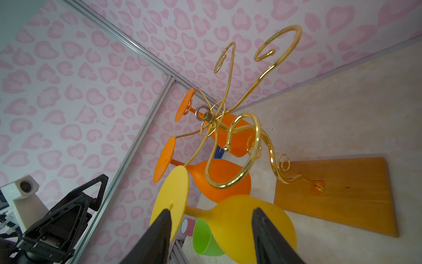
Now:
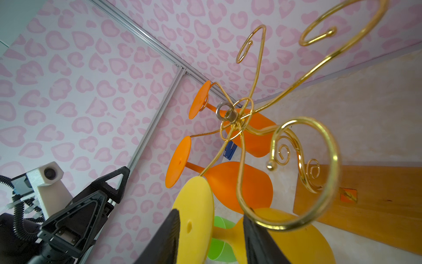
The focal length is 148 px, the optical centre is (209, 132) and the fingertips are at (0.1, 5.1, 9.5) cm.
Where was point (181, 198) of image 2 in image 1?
[165, 186]
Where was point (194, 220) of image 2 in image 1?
[175, 200]
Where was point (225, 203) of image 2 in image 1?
[207, 195]
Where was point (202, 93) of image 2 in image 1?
[186, 98]
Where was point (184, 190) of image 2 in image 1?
[168, 180]
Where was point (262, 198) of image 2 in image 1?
[241, 189]
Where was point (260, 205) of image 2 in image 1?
[237, 193]
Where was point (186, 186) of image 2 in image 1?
[170, 175]
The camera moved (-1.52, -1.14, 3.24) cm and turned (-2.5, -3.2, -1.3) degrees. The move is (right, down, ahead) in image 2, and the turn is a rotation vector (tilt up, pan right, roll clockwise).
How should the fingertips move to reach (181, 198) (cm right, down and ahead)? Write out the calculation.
In image 1: (165, 186)
Lens distortion: small
With the camera's turn undone = (165, 186) rotated by (2.5, 3.2, 1.3) degrees = (173, 177)
Disparity in y = 177 - 198 = -21 px
Pixels from centre = 177 - 132 = 45 px
Depth = (focal length * move down - pixels from centre * move ahead) / disparity = (148 * (-1.14) - 45 * 3.24) / (-21) = (-168.72 - 145.8) / (-21) = -314.52 / (-21) = 15.0 cm
Right of the camera ~ -2.9 cm
Down from the camera ~ 6.2 cm
From the fingertips = (right, down, depth) - fingertips = (-2.9, 6.2, 15.0) - (0.1, 5.1, 9.5) = (-3.0, 1.1, 5.5) cm
Would closing now pinch that exact spot? no
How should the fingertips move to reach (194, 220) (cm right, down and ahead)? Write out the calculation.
In image 1: (175, 200)
Lens distortion: small
With the camera's turn undone = (175, 200) rotated by (2.5, 3.2, 1.3) degrees = (183, 191)
Disparity in y = 191 - 220 = -29 px
Pixels from centre = 191 - 132 = 59 px
Depth = (focal length * move down - pixels from centre * move ahead) / disparity = (148 * (-1.14) - 59 * 3.24) / (-29) = (-168.72 - 191.16) / (-29) = -359.88 / (-29) = 12.4 cm
Right of the camera ~ -1.3 cm
Down from the camera ~ 6.9 cm
From the fingertips = (right, down, depth) - fingertips = (-1.3, 6.9, 12.4) - (0.1, 5.1, 9.5) = (-1.4, 1.8, 2.9) cm
Would closing now pinch that exact spot? no
